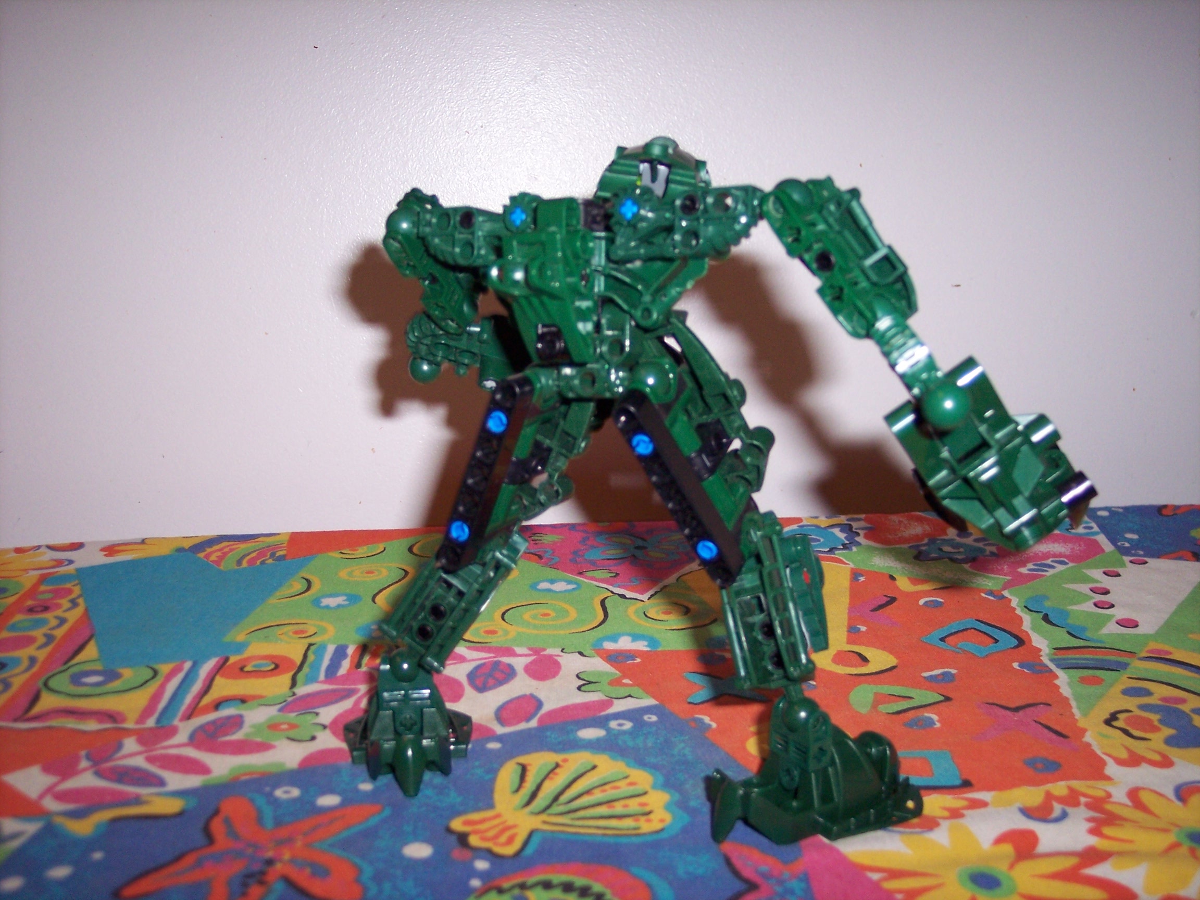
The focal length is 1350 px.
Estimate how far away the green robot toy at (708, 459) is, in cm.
36.1
